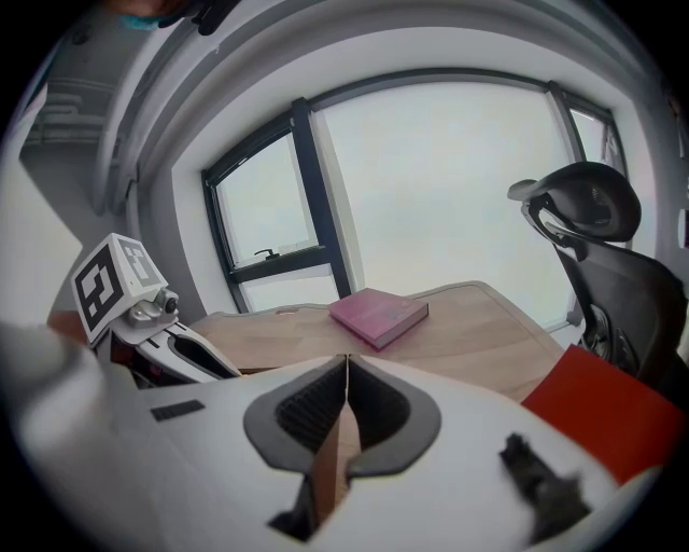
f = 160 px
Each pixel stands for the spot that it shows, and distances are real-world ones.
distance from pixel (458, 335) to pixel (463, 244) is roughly 68.5cm
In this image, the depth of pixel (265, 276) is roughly 105.6cm.
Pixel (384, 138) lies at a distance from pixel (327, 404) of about 100.6cm.
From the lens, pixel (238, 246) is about 109.8cm away.
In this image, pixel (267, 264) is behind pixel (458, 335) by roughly 75.9cm.
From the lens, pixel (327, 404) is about 7.7cm away.
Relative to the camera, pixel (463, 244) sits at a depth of 73.8cm.
